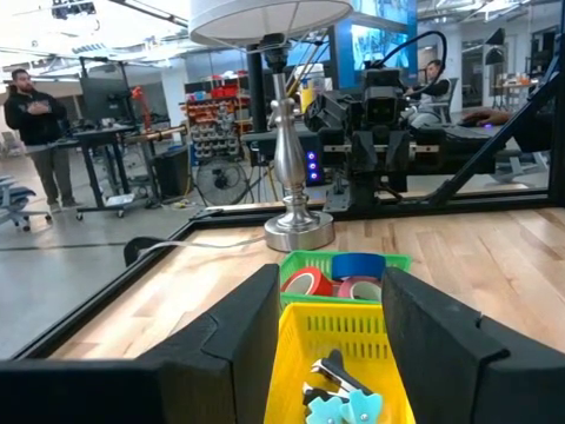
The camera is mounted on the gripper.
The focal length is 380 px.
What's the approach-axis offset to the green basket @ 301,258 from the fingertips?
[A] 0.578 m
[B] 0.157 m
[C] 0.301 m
[C]
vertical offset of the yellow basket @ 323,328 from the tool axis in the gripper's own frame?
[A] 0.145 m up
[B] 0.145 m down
[B]
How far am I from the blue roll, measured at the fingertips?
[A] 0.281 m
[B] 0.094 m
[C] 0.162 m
[A]
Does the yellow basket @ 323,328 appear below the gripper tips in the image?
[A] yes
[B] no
[A]
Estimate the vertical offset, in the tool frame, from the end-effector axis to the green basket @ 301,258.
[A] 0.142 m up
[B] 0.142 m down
[B]
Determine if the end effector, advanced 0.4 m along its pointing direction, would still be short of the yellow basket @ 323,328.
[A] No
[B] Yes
[A]
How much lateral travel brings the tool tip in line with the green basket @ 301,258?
0.005 m left
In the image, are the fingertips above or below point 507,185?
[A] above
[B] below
[B]
